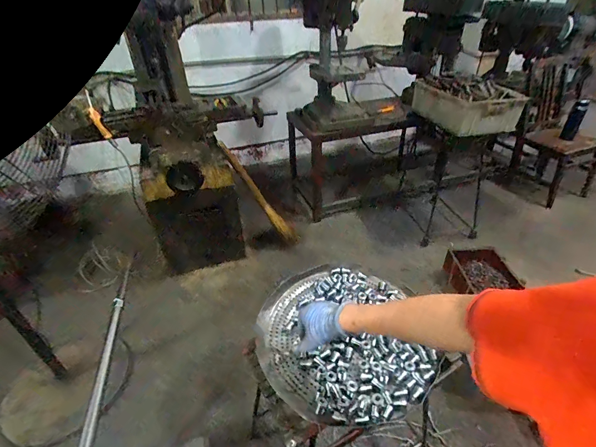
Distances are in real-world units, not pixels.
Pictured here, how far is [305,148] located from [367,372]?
2.284 metres

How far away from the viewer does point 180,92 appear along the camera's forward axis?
1.784 metres

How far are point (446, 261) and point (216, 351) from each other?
1233 millimetres

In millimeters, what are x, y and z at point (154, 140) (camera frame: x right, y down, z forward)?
(-677, -393, 1524)

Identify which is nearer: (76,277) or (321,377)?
(321,377)

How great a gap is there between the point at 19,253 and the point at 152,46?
113.8 cm

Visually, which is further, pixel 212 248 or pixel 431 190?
pixel 431 190

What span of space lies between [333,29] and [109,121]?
133.1 centimetres

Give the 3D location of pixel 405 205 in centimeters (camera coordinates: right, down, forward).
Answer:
(68.9, -11.3, 207.4)

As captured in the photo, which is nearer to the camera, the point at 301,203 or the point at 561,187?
the point at 561,187

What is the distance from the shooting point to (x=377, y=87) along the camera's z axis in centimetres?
237.5

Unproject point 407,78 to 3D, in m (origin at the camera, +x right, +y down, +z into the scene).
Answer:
(0.779, -1.036, 2.297)

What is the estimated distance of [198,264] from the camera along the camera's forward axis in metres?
1.998

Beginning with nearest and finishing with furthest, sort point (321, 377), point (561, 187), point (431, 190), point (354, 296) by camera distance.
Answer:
point (321, 377) < point (354, 296) < point (561, 187) < point (431, 190)

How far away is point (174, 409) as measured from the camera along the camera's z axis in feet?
4.560

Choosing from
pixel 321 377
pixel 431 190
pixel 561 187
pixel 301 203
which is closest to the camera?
pixel 321 377

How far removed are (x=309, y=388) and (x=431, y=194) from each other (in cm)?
191.2

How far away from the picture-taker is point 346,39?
1895mm

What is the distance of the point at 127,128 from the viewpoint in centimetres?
149.8

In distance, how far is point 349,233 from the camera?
2085mm

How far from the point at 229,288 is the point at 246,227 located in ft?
1.211

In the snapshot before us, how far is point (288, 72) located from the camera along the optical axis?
2.297 metres

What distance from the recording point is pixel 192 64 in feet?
7.911
